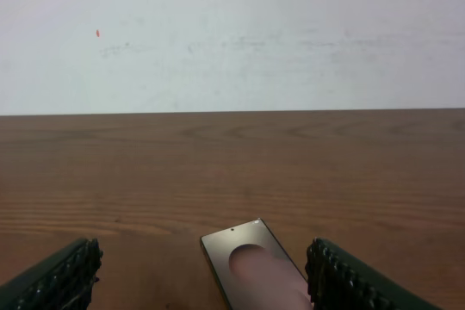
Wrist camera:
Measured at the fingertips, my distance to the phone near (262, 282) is 0.195m.
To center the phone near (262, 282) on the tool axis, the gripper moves 0.055m to the right and 0.150m down.
